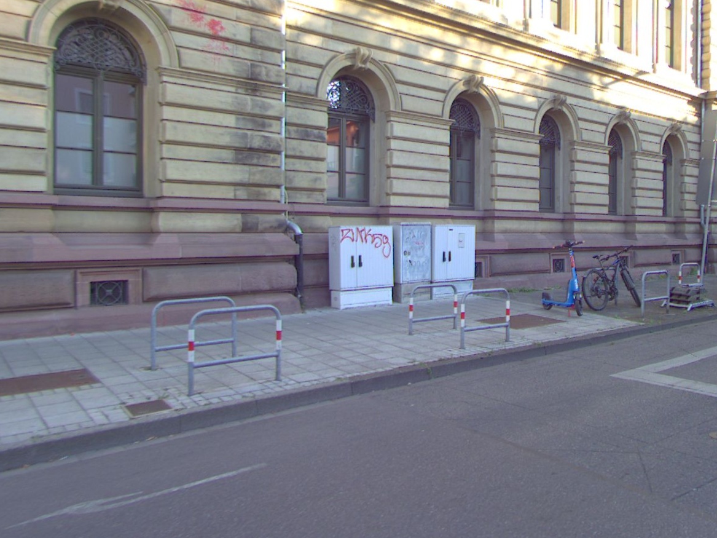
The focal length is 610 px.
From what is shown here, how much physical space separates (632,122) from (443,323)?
10988mm

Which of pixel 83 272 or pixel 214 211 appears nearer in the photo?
pixel 83 272

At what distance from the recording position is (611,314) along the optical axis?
32.5 ft

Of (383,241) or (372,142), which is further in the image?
(372,142)

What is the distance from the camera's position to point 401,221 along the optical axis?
1119 centimetres

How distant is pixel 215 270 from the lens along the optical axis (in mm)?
9402

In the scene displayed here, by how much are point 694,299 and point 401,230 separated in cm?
588

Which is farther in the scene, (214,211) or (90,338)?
(214,211)

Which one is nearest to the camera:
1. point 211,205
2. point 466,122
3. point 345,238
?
point 211,205

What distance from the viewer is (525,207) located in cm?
1413

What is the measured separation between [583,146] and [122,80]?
437 inches

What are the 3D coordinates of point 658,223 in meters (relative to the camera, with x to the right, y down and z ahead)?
(8.99, -1.30, 17.41)

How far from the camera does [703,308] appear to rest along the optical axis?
424 inches

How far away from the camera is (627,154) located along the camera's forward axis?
1703cm

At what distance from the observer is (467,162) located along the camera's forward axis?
1406 centimetres

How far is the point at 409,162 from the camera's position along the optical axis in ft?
39.4

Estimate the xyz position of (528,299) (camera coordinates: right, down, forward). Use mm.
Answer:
(3325, 567, 11723)

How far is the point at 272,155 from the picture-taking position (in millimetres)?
10025

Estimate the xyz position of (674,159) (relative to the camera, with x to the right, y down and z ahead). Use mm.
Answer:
(10237, -3401, 18687)

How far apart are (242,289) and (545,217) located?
8.60 meters

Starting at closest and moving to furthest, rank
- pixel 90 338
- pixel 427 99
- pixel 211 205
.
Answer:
pixel 90 338
pixel 211 205
pixel 427 99

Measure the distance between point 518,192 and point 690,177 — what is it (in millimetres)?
8465

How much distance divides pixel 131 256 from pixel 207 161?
1.75 meters
